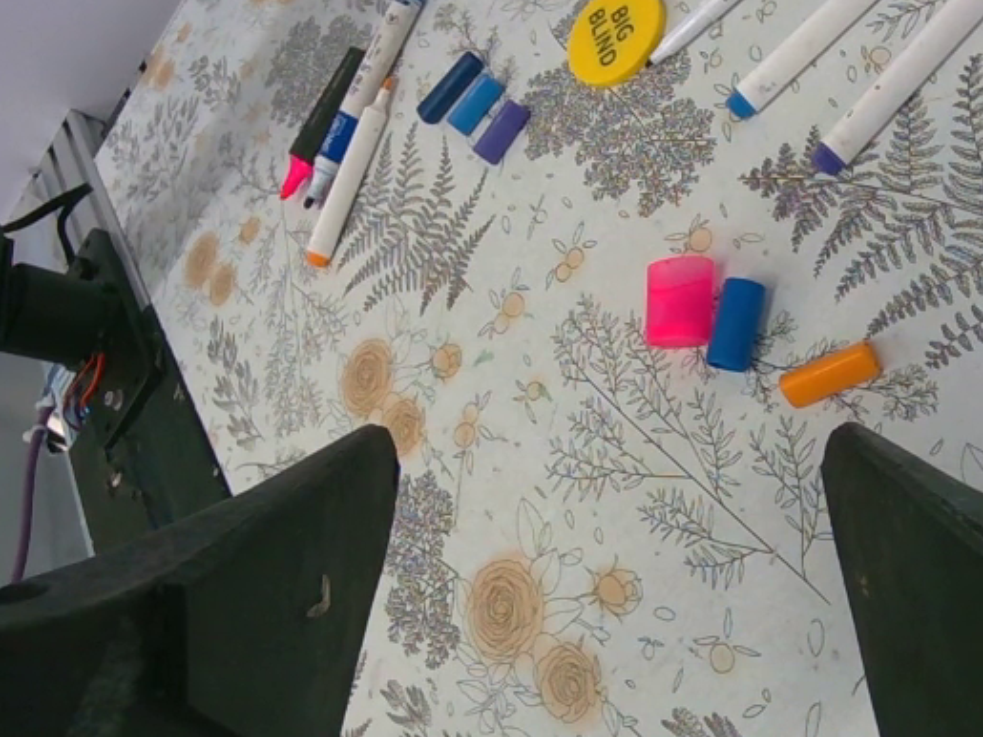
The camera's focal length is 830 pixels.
> From the jaws, how far left or right is the purple cap near x=512, y=115? In centimetres, please.
left: 5 cm
> am I lined up on the orange cap near x=850, y=367 to within 5 cm
no
> How far does the arm still need to advance before the fingertips are even with the orange cap near x=850, y=367? In centimetres, please.
8 cm
> If the hand keeps moving straight where it points, how far until the fingertips are level with the yellow disc near x=619, y=25? In centimetres, please.
26 cm
> Would a 11 cm advance of the TCP along its approach vector fall short of the purple cap near x=512, y=115?
yes
